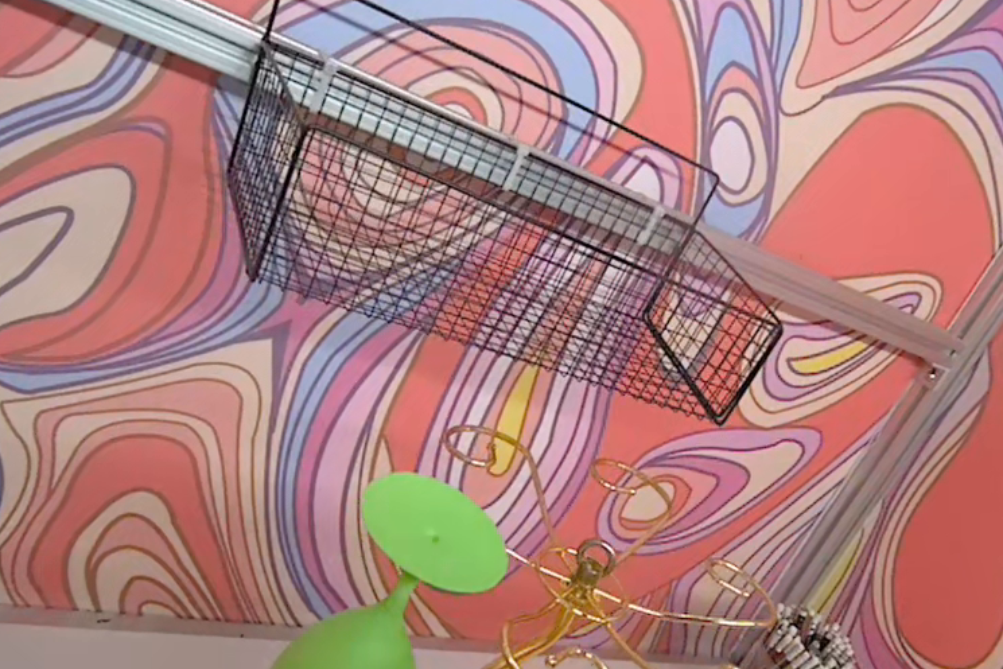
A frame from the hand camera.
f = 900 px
**I'm wondering whether the rack at (x=458, y=203) is less wide than 9 cm. Format: JSON**
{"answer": false}

